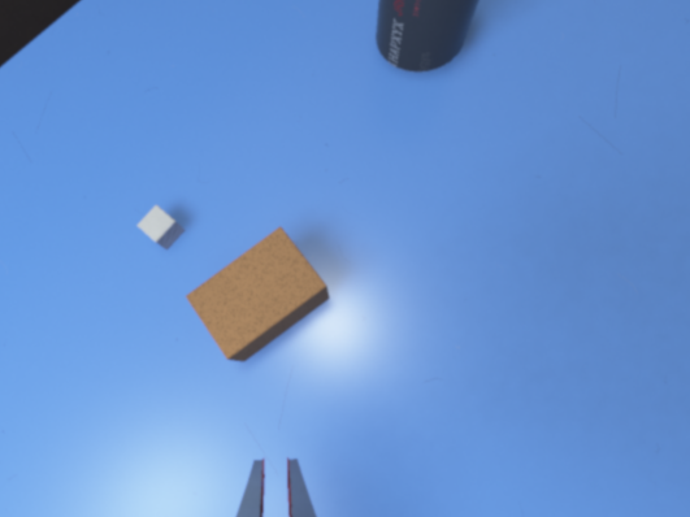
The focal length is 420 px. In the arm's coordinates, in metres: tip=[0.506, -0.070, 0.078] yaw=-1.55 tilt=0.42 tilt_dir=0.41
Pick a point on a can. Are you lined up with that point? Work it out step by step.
Can: pixel (425, 16)
Going straight down, the gripper lands at: (311, 420)
Offset right in the picture ≈ 0.093 m
Offset up in the picture ≈ 0.277 m
Picture right, in the arm's axes = (cos(yaw), sin(yaw)) = (cos(-1.55), sin(-1.55)) = (0.021, -1.000)
Picture up, in the arm's axes = (-sin(yaw), cos(yaw)) = (1.000, 0.021)
Move = offset right * picture right + offset up * picture up = 0.093 * (0.021, -1.000) + 0.277 * (1.000, 0.021) = (0.279, -0.087) m
Goal = tip + move = (0.506, -0.070) + (0.279, -0.087) = (0.785, -0.157) m
Distance to move = sqrt(0.279^2 + (-0.087)^2) = 0.292 m
Lined up (within 0.02 m)? 0.292 >= 0.02, so no
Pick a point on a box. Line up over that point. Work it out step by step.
Box: pixel (259, 296)
Going straight down, the gripper lands at: (311, 420)
Offset right in the picture ≈ -0.028 m
Offset up in the picture ≈ 0.084 m
Picture right, in the arm's axes = (cos(yaw), sin(yaw)) = (cos(-1.55), sin(-1.55)) = (0.021, -1.000)
Picture up, in the arm's axes = (-sin(yaw), cos(yaw)) = (1.000, 0.021)
Move = offset right * picture right + offset up * picture up = -0.028 * (0.021, -1.000) + 0.084 * (1.000, 0.021) = (0.083, 0.030) m
Goal = tip + move = (0.506, -0.070) + (0.083, 0.030) = (0.589, -0.040) m
Distance to move = sqrt(0.083^2 + 0.030^2) = 0.088 m
Lined up before the move (within 0.02 m)? 0.088 >= 0.02, so no
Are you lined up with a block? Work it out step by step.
Block: pixel (161, 227)
Going straight down, the gripper lands at: (311, 420)
Offset right in the picture ≈ -0.112 m
Offset up in the picture ≈ 0.147 m
Picture right, in the arm's axes = (cos(yaw), sin(yaw)) = (cos(-1.55), sin(-1.55)) = (0.021, -1.000)
Picture up, in the arm's axes = (-sin(yaw), cos(yaw)) = (1.000, 0.021)
Move = offset right * picture right + offset up * picture up = -0.112 * (0.021, -1.000) + 0.147 * (1.000, 0.021) = (0.145, 0.115) m
Goal = tip + move = (0.506, -0.070) + (0.145, 0.115) = (0.651, 0.045) m
Distance to move = sqrt(0.145^2 + 0.115^2) = 0.185 m
Lined up (within 0.02 m)? 0.185 >= 0.02, so no
